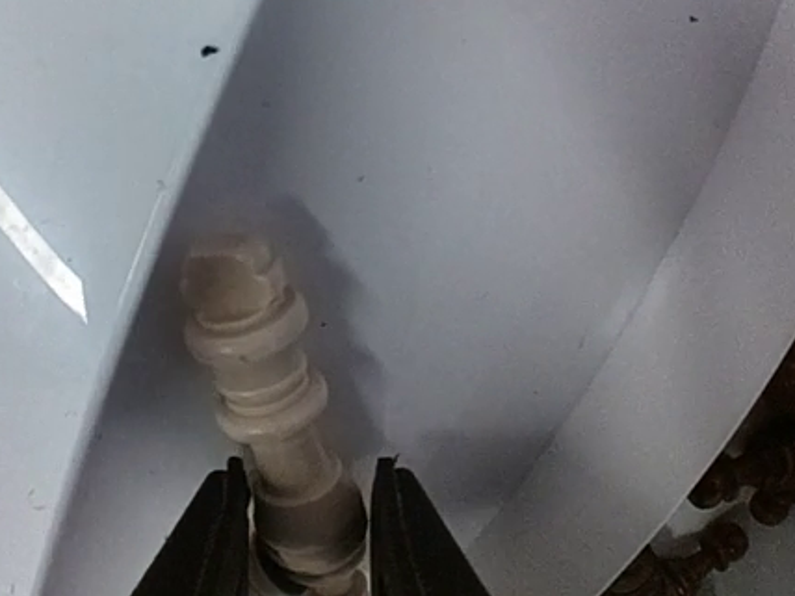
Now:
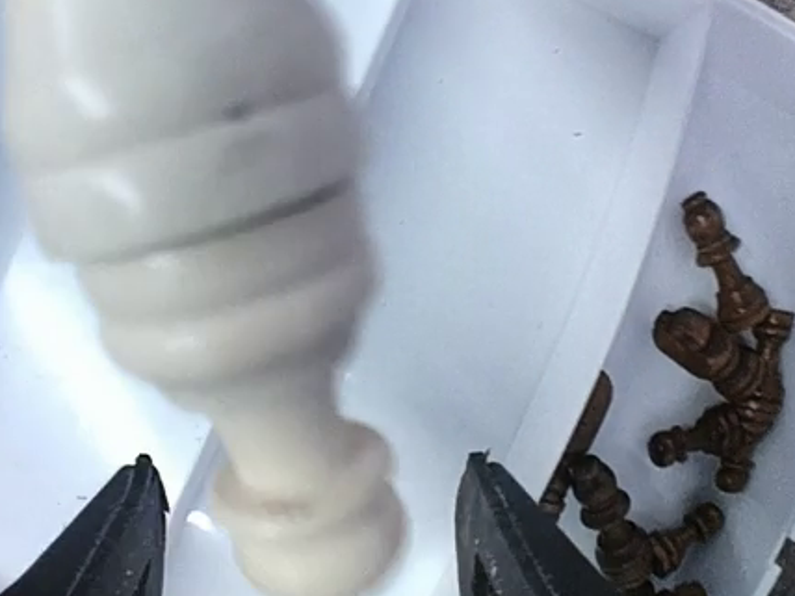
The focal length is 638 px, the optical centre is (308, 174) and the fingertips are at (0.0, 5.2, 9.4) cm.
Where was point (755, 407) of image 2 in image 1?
out of view
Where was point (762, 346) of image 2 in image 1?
out of view
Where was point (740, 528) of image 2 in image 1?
[769, 567]
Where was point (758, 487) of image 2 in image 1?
out of view
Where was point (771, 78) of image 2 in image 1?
out of view
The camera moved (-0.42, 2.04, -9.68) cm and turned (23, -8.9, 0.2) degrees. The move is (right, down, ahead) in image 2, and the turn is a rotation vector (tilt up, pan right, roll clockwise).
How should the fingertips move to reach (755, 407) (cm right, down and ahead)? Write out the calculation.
Same point in image 1: out of view, so can't triangulate
Estimated depth: about 14.8 cm
Right of the camera: about 13.2 cm
Down from the camera: about 6.9 cm
From the fingertips = (right, down, depth) - fingertips = (13.2, 6.9, 14.8) - (0.0, 5.2, 9.4) = (13.2, 1.7, 5.4) cm
Would closing now pinch that exact spot? no
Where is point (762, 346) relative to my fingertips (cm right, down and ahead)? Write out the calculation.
Same point in image 1: out of view, so can't triangulate
Estimated depth: about 15.2 cm
Right of the camera: about 13.6 cm
Down from the camera: about 5.1 cm
From the fingertips = (right, down, depth) - fingertips = (13.6, 5.1, 15.2) - (0.0, 5.2, 9.4) = (13.6, -0.1, 5.8) cm
Would closing now pinch that exact spot? no
